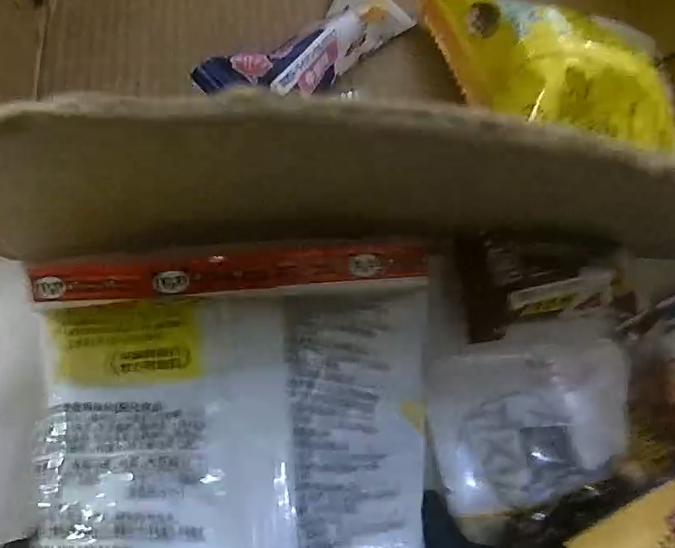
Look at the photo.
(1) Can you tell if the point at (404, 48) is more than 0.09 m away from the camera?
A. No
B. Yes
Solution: B. Yes
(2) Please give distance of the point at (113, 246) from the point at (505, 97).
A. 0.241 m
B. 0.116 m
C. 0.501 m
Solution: B. 0.116 m
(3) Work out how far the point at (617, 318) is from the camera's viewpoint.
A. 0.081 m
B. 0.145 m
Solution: B. 0.145 m
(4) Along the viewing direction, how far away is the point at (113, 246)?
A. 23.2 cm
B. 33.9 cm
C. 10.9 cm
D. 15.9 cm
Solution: C. 10.9 cm
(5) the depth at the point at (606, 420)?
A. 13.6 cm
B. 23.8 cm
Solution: A. 13.6 cm
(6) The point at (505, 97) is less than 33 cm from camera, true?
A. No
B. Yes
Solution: B. Yes
